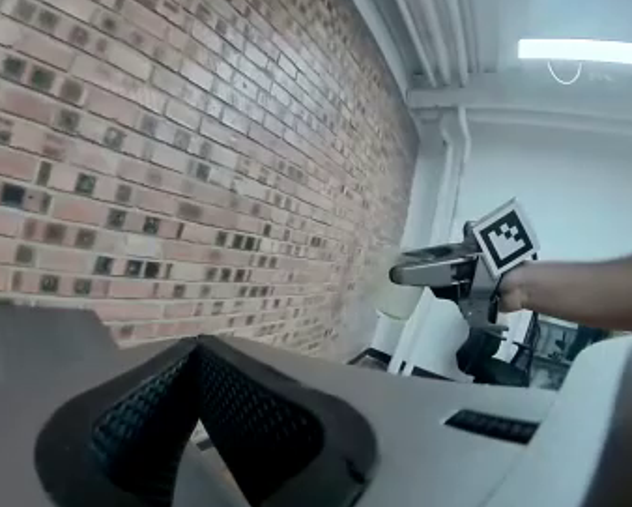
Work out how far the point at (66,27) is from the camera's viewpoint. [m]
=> 0.284
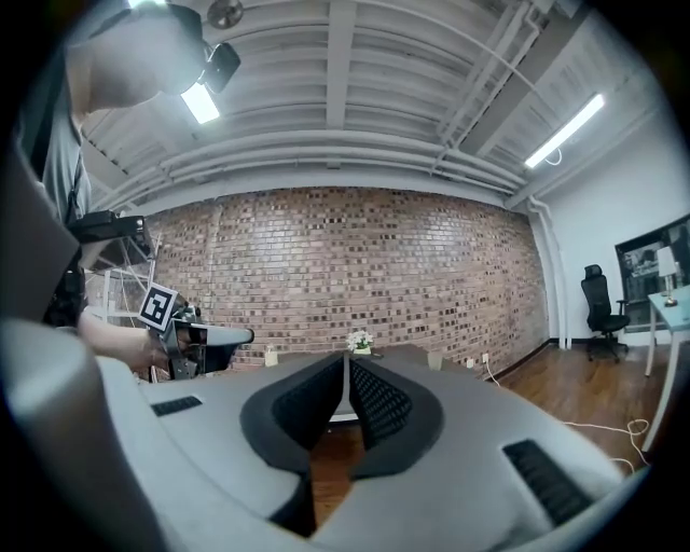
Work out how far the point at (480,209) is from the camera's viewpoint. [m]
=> 1.793
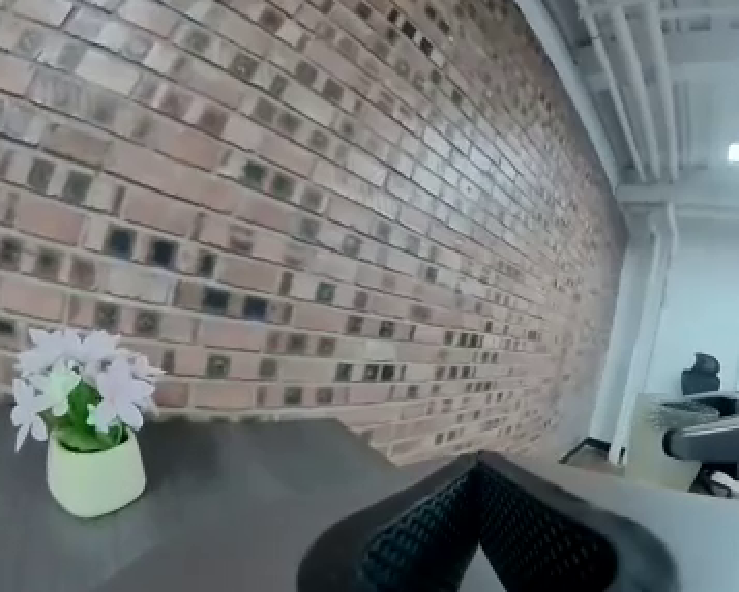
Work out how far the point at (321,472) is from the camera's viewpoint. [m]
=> 0.529
